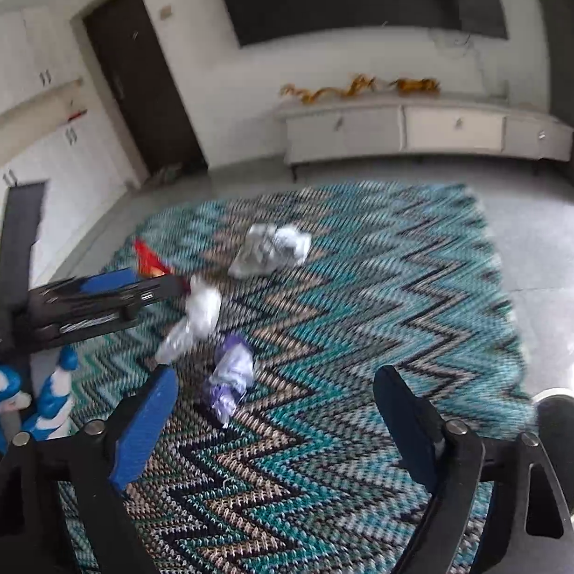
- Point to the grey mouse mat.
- This photo doesn't show any grey mouse mat.
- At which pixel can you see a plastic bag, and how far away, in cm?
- (199, 315), 26.6 cm
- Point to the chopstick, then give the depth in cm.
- This photo doesn't show any chopstick.
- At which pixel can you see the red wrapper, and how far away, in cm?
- (150, 258), 31.5 cm
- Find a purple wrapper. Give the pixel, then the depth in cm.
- (230, 373), 21.1 cm
